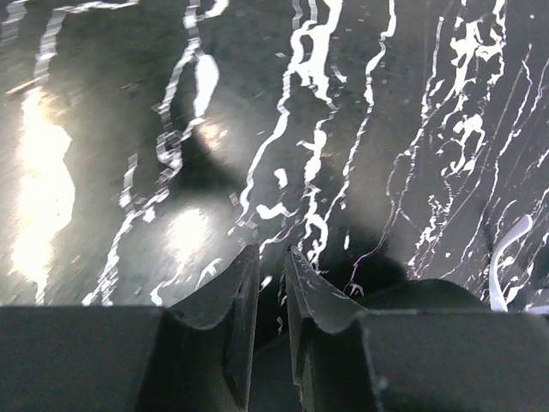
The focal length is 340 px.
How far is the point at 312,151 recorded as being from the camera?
190 mm

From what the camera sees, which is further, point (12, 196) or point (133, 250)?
point (133, 250)

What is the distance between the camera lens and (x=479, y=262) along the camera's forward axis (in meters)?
0.288

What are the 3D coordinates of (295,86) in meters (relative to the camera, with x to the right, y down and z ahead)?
(0.010, -0.064, 0.173)

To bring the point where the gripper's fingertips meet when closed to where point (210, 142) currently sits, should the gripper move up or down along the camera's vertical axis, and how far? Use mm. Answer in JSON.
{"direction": "up", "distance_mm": 53}

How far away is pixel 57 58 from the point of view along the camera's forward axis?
0.133m

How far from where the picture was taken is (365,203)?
21.8 centimetres

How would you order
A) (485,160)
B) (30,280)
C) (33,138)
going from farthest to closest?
(485,160), (30,280), (33,138)

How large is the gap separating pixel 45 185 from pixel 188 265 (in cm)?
7.9

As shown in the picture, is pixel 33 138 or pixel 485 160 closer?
pixel 33 138

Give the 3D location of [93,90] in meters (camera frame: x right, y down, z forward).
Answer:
(-0.078, -0.051, 0.142)

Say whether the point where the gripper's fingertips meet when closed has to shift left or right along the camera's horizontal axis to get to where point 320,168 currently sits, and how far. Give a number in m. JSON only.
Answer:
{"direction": "right", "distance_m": 0.028}

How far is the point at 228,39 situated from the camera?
6.02 inches

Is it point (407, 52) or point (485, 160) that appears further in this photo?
point (485, 160)

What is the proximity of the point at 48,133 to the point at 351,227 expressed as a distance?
17.3 centimetres

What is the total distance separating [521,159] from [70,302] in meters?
0.323

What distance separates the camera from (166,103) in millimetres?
154

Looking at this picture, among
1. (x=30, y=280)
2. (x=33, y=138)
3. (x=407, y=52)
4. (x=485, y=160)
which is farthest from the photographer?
(x=485, y=160)

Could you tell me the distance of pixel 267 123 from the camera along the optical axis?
6.87 inches

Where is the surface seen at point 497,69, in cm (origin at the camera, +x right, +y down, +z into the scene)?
(14.5, -9.1, 21.6)

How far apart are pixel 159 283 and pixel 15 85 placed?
11.3 centimetres

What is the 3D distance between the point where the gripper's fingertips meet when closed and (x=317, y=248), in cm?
7.5

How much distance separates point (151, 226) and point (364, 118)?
0.438ft

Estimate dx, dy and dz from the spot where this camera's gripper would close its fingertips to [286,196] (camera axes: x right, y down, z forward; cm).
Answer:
(0.8, -2.7, 4.6)

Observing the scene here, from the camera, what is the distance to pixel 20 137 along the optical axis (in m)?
0.138

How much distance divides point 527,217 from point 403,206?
11.7cm

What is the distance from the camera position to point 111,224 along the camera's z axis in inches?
6.50
